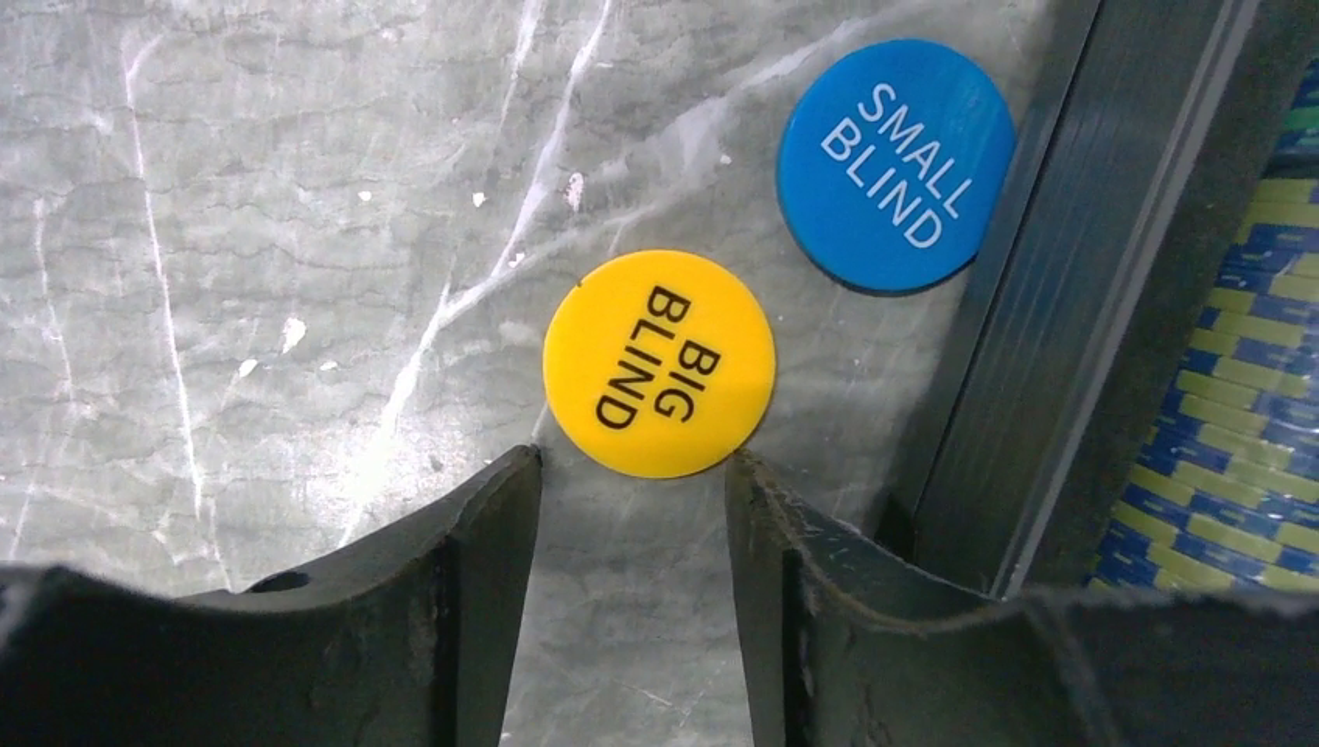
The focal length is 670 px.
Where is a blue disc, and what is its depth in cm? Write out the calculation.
Position in the image: (899, 140)
Opposite edges: (848, 284), (933, 43)
Apparent size = sqrt((933 - 848)^2 + (284 - 43)^2) = 256 px
Actual size ≈ 5.1 cm
Distance = focal length * actual size / apparent size = 670 * 5.1 / 256 = 13.3 cm
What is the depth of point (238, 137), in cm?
13.4
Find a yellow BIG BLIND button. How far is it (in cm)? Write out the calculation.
Position in the image: (657, 341)
Opposite edges: (578, 446), (741, 283)
Apparent size = sqrt((741 - 578)^2 + (446 - 283)^2) = 231 px
Actual size ≈ 4.9 cm
Distance = focal length * actual size / apparent size = 670 * 4.9 / 231 = 14.2 cm
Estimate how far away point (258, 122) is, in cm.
13.3
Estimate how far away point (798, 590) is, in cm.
7.4
